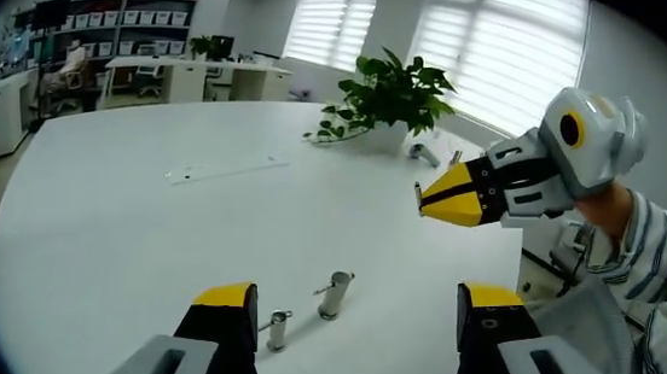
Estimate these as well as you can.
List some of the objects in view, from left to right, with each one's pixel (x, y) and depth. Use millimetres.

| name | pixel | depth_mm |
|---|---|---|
| white storage box | [161, 46] | 3235 |
| white storage box | [162, 17] | 2973 |
| white desk | [184, 80] | 2185 |
| small metal cylinder | [329, 309] | 258 |
| green potted plant | [392, 100] | 816 |

